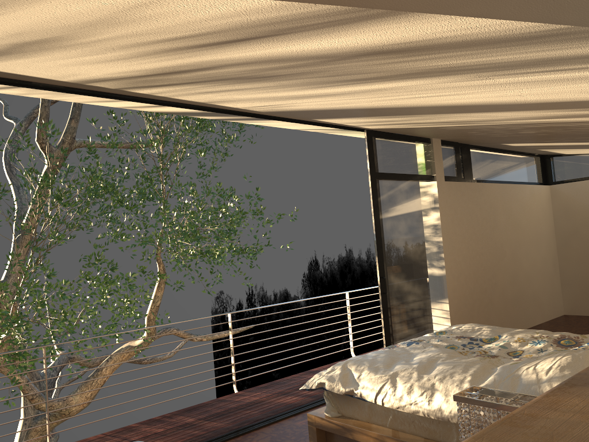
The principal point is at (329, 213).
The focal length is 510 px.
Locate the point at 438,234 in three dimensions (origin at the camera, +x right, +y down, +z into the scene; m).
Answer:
(1.23, 0.24, 5.77)

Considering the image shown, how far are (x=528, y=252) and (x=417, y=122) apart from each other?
142 inches

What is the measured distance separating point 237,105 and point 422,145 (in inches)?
103

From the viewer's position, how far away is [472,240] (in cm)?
618

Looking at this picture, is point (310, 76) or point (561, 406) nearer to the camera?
point (561, 406)

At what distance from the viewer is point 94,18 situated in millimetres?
1842

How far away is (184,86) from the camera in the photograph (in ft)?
10.1

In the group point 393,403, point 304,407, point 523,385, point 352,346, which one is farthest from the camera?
point 352,346

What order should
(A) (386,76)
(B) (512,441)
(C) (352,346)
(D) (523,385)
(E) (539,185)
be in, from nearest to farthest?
(B) (512,441) < (D) (523,385) < (A) (386,76) < (C) (352,346) < (E) (539,185)

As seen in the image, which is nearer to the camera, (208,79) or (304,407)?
(208,79)

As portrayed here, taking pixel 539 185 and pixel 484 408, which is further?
pixel 539 185

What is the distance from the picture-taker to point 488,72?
2.52 metres

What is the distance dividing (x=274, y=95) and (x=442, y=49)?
146 centimetres

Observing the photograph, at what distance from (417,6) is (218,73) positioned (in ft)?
4.54

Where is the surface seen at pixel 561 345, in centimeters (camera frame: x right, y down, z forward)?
(147, 84, 323)

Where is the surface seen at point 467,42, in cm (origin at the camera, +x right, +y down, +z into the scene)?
(55, -68, 203)

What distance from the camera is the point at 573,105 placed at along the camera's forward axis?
135 inches

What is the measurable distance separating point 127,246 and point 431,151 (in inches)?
176

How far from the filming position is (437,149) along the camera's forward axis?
587 centimetres

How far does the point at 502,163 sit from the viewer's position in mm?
7076

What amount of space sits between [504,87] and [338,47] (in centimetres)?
121

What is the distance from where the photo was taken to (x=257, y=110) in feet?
13.2

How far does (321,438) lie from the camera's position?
331 cm
